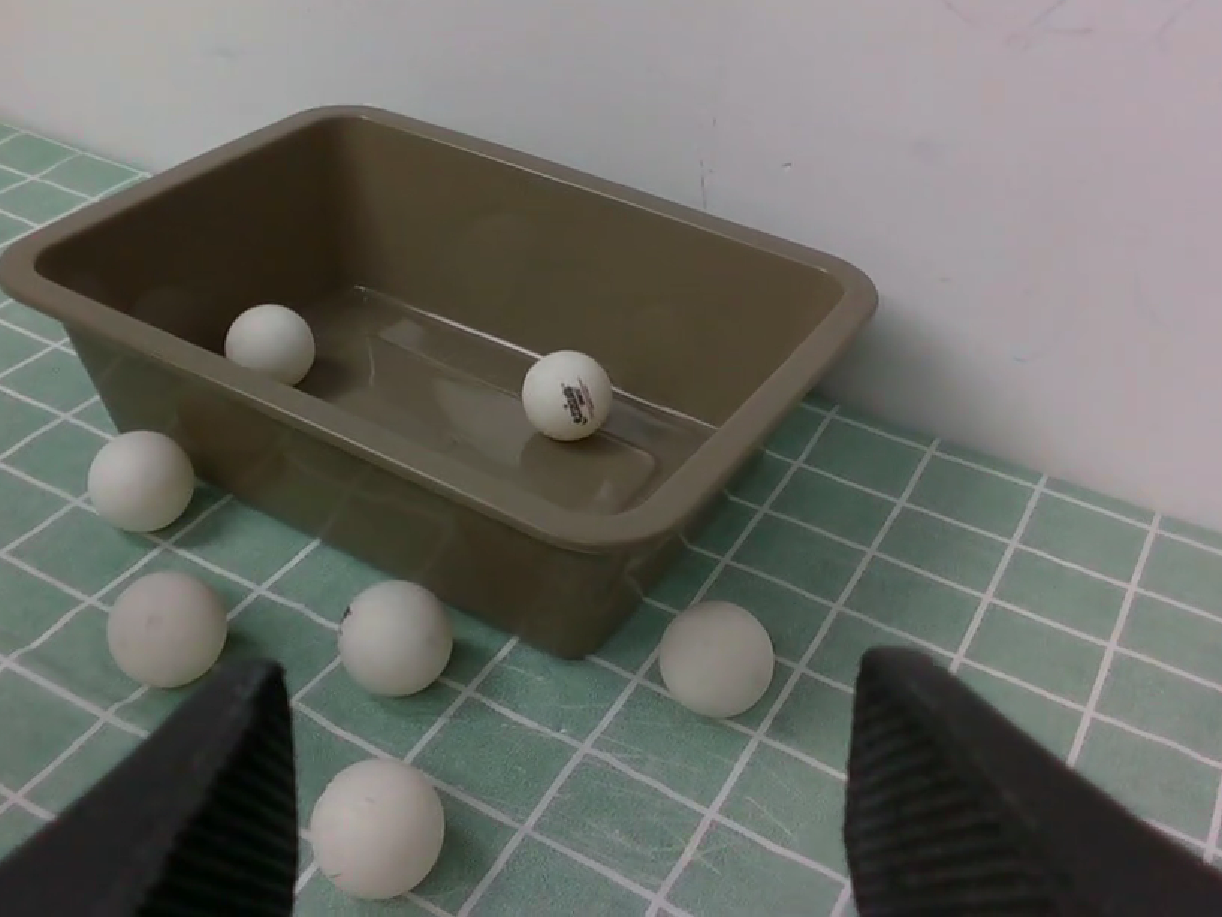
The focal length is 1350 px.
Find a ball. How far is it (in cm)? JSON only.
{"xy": [166, 627], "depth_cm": 47.5}
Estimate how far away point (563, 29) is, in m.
0.660
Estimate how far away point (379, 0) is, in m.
0.708
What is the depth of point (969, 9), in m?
0.558
